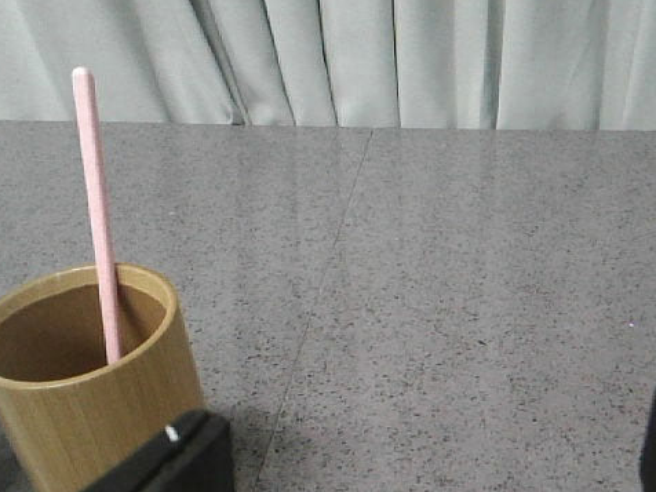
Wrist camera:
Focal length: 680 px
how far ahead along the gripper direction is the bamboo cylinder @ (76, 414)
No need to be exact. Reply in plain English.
About 128 mm along the axis.

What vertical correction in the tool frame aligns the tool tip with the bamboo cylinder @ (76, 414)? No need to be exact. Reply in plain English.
You'd move 74 mm down.

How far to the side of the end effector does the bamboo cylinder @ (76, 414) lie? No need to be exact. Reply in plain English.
Estimate: 136 mm left.

